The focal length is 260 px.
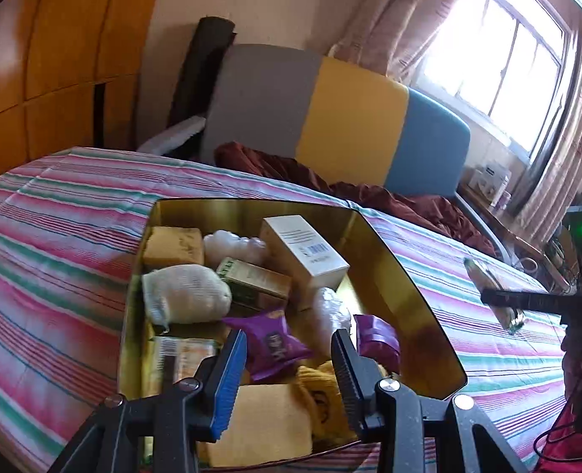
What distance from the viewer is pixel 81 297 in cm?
19.7

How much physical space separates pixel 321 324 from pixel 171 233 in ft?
0.601

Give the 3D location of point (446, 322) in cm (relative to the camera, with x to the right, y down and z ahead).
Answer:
(21.9, 11.4, 30.0)

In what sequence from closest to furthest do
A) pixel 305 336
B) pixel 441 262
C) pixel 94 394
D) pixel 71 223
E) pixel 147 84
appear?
1. pixel 94 394
2. pixel 305 336
3. pixel 71 223
4. pixel 441 262
5. pixel 147 84

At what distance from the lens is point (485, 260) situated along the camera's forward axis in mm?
535

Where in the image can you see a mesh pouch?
[187, 294]

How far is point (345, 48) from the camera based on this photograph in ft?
3.011

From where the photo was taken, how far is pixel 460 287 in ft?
1.292

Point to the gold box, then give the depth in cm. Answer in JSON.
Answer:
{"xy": [415, 292], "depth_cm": 25.4}

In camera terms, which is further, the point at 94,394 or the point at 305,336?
the point at 305,336

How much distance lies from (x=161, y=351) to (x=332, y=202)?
15.73 inches

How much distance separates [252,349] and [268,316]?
0.103 ft

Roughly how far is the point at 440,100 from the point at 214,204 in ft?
4.679

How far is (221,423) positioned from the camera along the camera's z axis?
61mm

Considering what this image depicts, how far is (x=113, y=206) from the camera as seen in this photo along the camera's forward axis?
1.075ft

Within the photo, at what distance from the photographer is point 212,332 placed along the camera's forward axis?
0.677ft

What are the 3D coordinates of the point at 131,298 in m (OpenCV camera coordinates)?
(-0.123, 0.045, 0.168)

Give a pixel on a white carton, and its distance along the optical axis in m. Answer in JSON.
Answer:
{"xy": [307, 251], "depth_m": 0.260}

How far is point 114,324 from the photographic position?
190mm

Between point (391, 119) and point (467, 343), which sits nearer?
point (467, 343)
